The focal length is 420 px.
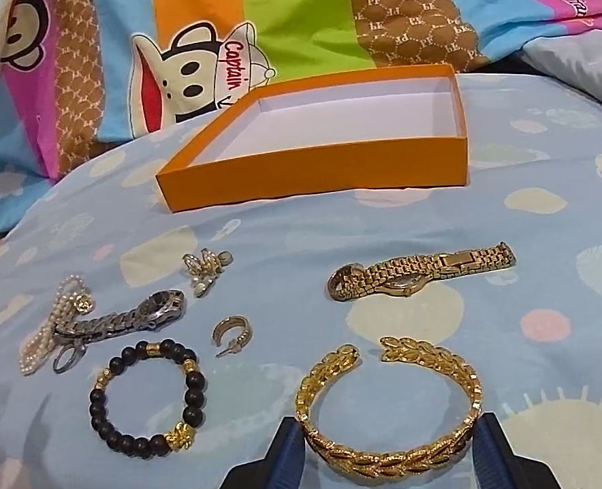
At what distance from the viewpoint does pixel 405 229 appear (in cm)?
21.3

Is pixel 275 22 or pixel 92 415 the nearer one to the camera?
pixel 92 415

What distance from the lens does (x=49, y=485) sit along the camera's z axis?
0.466 ft

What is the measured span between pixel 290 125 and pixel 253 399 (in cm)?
29.0

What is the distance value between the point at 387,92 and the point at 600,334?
334mm

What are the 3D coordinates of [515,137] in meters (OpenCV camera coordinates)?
(0.154, -0.087, 0.281)

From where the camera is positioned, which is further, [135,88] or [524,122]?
[135,88]

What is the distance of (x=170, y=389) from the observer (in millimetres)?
168

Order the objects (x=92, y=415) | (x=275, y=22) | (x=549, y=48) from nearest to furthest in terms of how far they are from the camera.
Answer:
(x=92, y=415) < (x=549, y=48) < (x=275, y=22)

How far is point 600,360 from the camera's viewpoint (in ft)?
0.394

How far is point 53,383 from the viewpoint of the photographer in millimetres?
194

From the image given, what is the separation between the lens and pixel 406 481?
0.361 feet

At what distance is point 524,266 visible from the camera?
0.555 ft

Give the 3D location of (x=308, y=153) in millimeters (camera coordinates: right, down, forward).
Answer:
(3, -54, 249)

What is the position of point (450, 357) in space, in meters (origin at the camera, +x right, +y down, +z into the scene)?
(0.053, 0.040, 0.139)

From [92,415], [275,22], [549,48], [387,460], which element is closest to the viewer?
[387,460]

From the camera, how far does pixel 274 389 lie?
0.152 metres

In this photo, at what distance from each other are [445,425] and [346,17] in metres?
0.558

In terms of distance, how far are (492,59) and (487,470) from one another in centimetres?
50.5

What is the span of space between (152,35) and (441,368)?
59.1cm

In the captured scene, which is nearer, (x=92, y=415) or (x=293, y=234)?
(x=92, y=415)

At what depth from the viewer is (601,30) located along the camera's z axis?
1.452ft

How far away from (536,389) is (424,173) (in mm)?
148
